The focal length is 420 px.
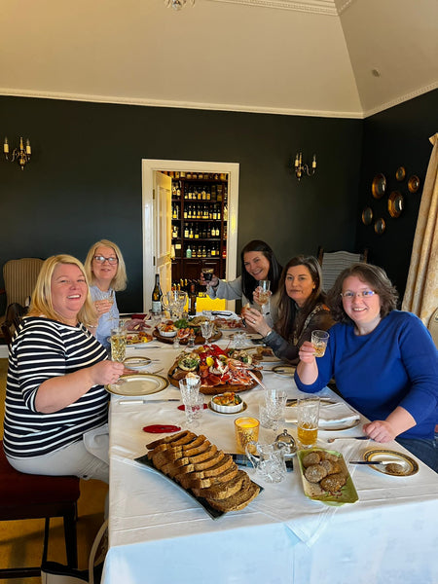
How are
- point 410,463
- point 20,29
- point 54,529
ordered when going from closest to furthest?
point 410,463, point 54,529, point 20,29

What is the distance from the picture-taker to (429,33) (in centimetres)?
345

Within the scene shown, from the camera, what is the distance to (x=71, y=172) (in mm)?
4867

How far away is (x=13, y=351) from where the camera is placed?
1.55 metres

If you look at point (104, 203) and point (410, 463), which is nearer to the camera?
point (410, 463)

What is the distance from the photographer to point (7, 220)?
4.82 metres

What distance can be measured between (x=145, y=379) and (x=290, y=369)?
2.37ft

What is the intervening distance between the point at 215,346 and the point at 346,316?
730 millimetres

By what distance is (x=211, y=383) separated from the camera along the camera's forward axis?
6.06 feet

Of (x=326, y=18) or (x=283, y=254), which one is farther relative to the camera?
(x=283, y=254)

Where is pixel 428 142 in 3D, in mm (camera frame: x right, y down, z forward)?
(2006, -1429, 4000)

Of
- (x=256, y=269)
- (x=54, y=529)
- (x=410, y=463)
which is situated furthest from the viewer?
(x=256, y=269)

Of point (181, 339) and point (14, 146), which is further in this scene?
point (14, 146)

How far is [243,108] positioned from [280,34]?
100cm

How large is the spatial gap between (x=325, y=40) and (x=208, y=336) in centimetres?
356

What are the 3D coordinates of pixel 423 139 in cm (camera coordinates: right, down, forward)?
(200, -148, 407)

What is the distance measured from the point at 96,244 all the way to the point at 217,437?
197 cm

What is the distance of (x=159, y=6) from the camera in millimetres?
3758

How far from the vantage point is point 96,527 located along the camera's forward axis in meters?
2.14

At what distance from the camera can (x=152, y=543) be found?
0.94 m

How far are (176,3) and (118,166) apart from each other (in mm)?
2830

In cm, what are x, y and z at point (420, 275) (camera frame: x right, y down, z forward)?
(190, -15, 394)

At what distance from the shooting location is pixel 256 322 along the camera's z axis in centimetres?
213
